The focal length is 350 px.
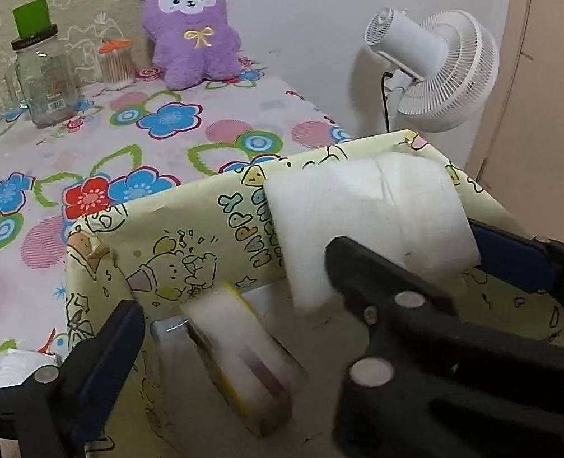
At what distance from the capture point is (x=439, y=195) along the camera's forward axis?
0.138 meters

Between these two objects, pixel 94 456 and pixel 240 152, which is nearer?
pixel 94 456

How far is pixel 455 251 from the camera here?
0.424 ft

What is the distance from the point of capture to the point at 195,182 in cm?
15.2

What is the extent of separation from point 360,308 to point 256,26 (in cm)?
64.3

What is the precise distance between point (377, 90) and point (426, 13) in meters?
0.261

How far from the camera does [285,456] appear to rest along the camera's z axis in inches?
5.82

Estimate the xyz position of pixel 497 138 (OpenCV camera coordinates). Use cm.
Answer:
(76.2, -30.3, 100.8)

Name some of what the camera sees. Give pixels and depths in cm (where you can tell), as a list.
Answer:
- pale yellow cartoon-print fabric basket (161, 247): 15.8 cm
- blurred yellow tissue pack (245, 360)

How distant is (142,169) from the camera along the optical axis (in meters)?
0.321

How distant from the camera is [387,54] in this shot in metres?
0.583

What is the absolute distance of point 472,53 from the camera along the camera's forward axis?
0.509 metres

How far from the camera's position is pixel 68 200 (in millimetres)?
286

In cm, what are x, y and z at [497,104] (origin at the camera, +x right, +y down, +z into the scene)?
(74.7, -40.9, 95.7)

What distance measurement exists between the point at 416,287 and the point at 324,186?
77mm

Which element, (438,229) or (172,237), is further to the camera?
(172,237)

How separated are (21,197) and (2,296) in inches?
5.22

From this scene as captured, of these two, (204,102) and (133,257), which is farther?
(204,102)
